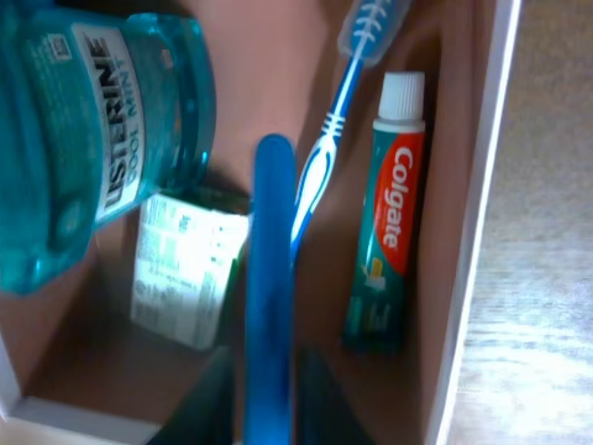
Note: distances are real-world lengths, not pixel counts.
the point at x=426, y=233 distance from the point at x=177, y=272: 12.3 centimetres.
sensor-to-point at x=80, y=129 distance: 9.9 centimetres.
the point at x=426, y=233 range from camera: 17.8 centimetres.
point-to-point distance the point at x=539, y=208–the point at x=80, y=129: 19.6 centimetres.
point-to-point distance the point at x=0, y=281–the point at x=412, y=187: 15.5 centimetres.
